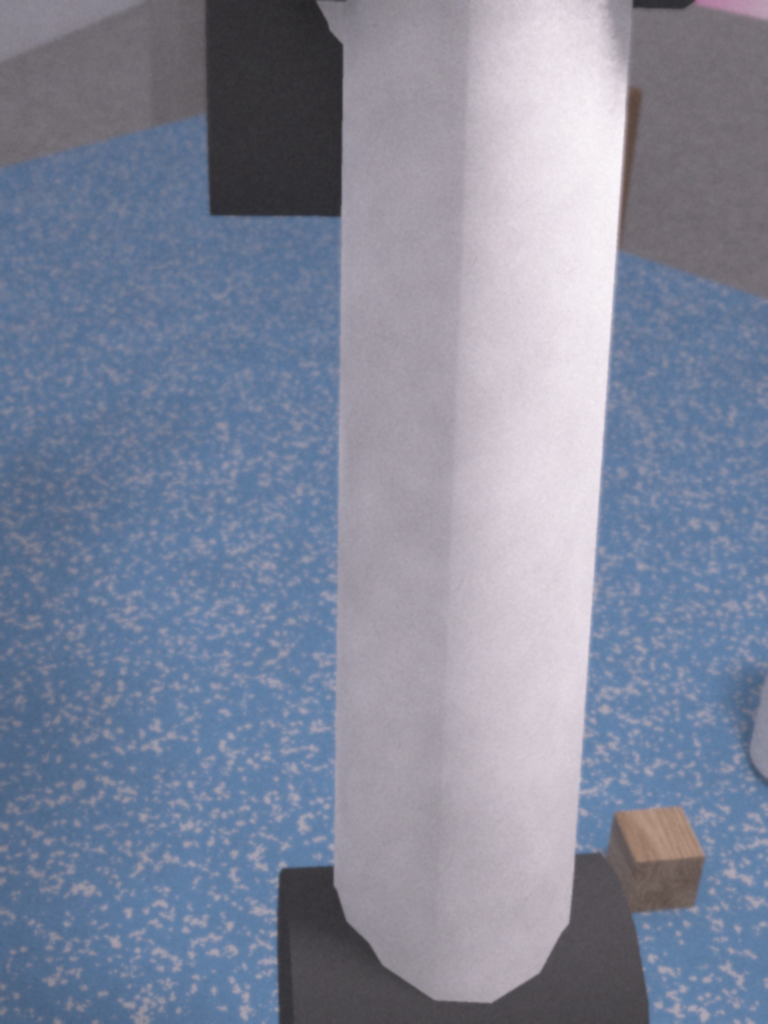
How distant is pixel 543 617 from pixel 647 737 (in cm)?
44.2

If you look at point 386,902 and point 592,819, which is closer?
point 386,902

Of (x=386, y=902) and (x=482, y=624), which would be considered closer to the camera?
(x=482, y=624)

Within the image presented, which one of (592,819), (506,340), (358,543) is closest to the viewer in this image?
(506,340)

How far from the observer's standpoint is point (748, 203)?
3.568 m

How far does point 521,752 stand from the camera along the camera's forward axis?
17.27 inches

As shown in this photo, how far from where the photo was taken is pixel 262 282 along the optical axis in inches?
54.13

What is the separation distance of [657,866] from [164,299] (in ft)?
2.573

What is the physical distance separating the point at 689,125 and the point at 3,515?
3.435 metres

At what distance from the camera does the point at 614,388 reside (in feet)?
4.017

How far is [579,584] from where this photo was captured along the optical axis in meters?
0.437

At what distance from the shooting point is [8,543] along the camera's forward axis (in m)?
0.984

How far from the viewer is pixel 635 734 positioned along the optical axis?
33.41 inches

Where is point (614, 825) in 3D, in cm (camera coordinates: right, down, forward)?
(11.5, 15.6, 74.3)

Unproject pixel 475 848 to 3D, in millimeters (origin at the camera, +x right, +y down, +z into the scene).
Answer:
(27, 101, 445)

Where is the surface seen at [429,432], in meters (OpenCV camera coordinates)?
(0.012, -0.022, 0.408)

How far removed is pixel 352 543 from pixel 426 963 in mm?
133

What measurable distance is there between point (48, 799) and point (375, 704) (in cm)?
39.0

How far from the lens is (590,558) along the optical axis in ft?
1.441

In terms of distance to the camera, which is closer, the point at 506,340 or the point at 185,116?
the point at 506,340

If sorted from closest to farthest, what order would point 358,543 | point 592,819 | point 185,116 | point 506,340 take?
1. point 506,340
2. point 358,543
3. point 592,819
4. point 185,116

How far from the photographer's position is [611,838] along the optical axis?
0.748 metres
